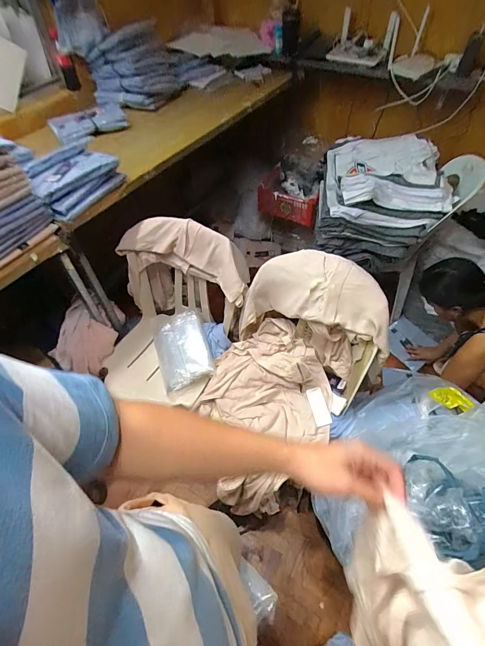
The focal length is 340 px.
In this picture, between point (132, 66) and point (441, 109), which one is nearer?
point (132, 66)

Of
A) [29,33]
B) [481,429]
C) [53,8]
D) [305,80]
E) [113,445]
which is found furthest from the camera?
[305,80]

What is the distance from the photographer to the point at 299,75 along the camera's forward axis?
152.1cm

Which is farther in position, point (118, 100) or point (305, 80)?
point (305, 80)

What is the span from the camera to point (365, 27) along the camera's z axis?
1414 mm

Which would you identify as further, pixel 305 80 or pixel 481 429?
pixel 305 80

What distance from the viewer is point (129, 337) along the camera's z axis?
3.970 feet

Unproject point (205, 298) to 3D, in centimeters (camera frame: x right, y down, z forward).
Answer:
(-12.9, -8.7, 118.1)

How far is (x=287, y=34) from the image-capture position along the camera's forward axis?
1591 mm

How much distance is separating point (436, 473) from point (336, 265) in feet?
1.826

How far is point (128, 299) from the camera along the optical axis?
1309 millimetres

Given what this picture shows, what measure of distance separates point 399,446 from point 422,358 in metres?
0.812

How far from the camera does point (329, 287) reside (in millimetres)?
848

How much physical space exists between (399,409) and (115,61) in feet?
4.577

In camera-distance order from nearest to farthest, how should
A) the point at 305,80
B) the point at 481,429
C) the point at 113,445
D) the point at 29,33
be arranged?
the point at 113,445 → the point at 481,429 → the point at 29,33 → the point at 305,80

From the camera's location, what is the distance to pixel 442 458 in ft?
2.664

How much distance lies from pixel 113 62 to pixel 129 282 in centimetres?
73.0

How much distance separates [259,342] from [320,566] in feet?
2.550

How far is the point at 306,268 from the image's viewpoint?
2.887 ft

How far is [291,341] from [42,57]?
136.9cm

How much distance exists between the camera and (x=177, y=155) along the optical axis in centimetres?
107.4

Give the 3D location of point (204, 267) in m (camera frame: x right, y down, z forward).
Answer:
(-0.121, -0.176, 1.070)

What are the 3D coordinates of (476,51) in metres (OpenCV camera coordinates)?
(0.849, -0.985, 1.232)
